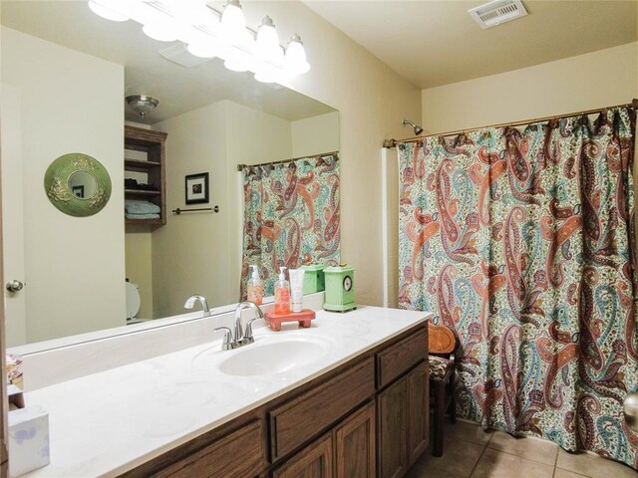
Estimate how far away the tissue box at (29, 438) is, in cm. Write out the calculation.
Edges: (28, 407), (29, 472)
Real span ≈ 11.6 cm
Span in the image = √((29 − 28)² + (472 − 407)²) = 65 px
Focal length ≈ 380 px
Depth = focal length × real span ÷ span in the image = 380 × 11.6 ÷ 65 = 67.8 cm
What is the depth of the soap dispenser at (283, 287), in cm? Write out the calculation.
Edges: (282, 266), (282, 314)
Real span ≈ 21.3 cm
Span in the image = 314 − 266 = 48 px
Depth = focal length × real span ÷ span in the image = 380 × 21.3 ÷ 48 = 168.6 cm
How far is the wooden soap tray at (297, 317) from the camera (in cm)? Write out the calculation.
Edges: (265, 320), (315, 318)
Real span ≈ 21.3 cm
Span in the image = √((315 − 265)² + (320 − 318)²) = 50 px
Depth = focal length × real span ÷ span in the image = 380 × 21.3 ÷ 50 = 161.9 cm
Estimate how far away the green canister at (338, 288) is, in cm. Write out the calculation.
Edges: (339, 265), (339, 312)
Real span ≈ 24.0 cm
Span in the image = 312 − 265 = 47 px
Depth = focal length × real span ÷ span in the image = 380 × 24.0 ÷ 47 = 194.0 cm
